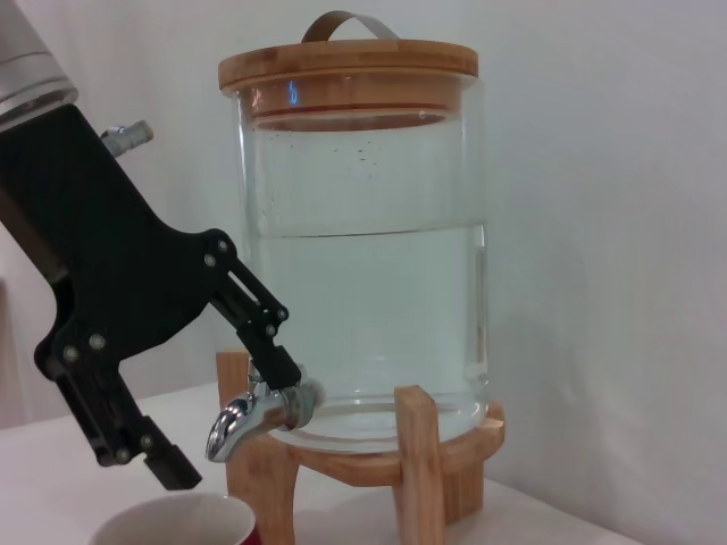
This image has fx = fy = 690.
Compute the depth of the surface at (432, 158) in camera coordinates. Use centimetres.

38 cm

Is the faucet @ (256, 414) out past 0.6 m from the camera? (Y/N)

N

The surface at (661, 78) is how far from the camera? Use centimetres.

44 cm

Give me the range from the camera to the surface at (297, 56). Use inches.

14 in

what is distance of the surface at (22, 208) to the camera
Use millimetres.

246 mm

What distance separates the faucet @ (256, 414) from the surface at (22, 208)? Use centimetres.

18 cm

